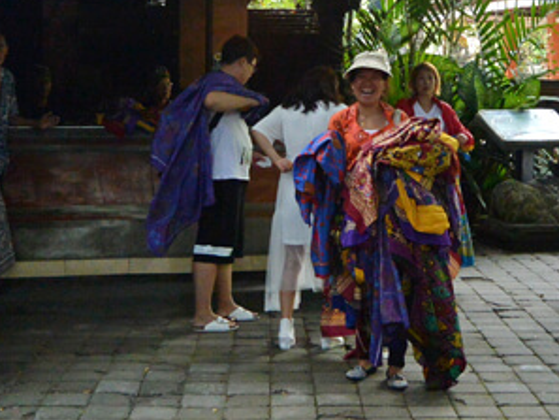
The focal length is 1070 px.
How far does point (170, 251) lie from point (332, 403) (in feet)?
9.76

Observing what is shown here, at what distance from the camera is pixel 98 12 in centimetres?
1154

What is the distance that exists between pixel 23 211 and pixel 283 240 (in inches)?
92.8

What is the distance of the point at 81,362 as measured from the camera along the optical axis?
609cm

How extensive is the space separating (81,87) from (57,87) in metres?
0.28

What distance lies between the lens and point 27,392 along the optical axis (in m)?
5.49

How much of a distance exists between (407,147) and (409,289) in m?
0.73

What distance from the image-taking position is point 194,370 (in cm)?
591

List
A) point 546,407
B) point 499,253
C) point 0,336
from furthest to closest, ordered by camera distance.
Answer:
point 499,253, point 0,336, point 546,407

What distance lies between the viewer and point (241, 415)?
16.8 feet

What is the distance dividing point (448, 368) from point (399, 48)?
23.6ft

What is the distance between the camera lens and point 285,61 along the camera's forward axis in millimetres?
11785

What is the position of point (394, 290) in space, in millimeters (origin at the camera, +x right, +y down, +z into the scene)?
(564, 394, 5256)

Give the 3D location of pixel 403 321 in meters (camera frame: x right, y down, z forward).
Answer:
(0.61, 0.54, 5.25)

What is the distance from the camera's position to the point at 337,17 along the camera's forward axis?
11.9 metres

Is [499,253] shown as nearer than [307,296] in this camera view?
No

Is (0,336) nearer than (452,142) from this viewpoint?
No

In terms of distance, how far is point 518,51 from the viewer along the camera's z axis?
12192mm

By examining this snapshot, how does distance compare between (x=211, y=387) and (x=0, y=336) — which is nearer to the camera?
(x=211, y=387)

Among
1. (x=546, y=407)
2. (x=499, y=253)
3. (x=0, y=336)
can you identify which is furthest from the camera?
(x=499, y=253)

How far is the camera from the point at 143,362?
6073 millimetres

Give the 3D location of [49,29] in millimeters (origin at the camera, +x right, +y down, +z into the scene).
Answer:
(-2414, -1904, 11248)

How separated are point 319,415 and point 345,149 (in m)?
1.34
